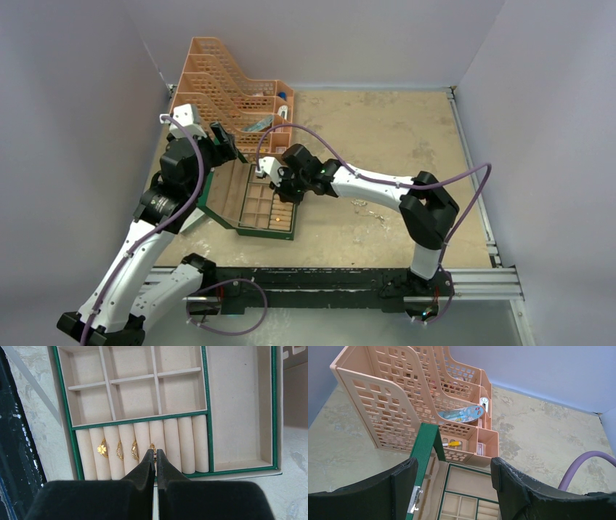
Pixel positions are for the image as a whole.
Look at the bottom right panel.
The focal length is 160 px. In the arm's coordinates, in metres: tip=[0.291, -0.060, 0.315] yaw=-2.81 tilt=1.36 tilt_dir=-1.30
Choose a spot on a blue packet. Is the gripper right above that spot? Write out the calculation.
Blue packet: pixel (462, 414)
Spot straight below the gripper: (431, 495)
Offset right in the image ≈ 0.065 m
Offset up in the image ≈ 0.226 m
Image right, in the arm's axes = (cos(yaw), sin(yaw)) = (cos(-2.81), sin(-2.81)) = (-0.946, -0.326)
Image up, in the arm's axes = (-sin(yaw), cos(yaw)) = (0.326, -0.946)
Move = offset right * image right + offset up * image up = 0.065 * (-0.946, -0.326) + 0.226 * (0.326, -0.946) = (0.012, -0.235) m
New position = tip + move = (0.291, -0.060) + (0.012, -0.235) = (0.303, -0.295) m
Distance to move = sqrt(0.012^2 + (-0.235)^2) = 0.235 m
Lined up (within 0.02 m)? 0.235 >= 0.02, so no
